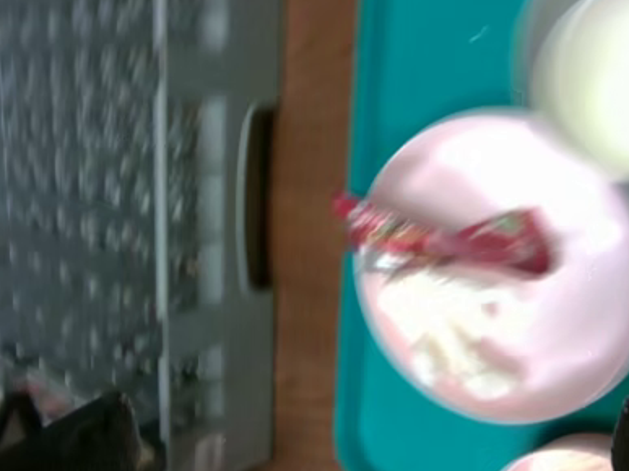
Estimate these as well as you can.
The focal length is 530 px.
1. How far in front of the tool tip does the snack wrapper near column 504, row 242 sit along the gripper's pointing direction, ignoring sideways offset? Reply in plain English.
Measured along the approach axis, the fingertips are short of the snack wrapper by 0.218 meters.
2. right of the claw: the snack wrapper?
yep
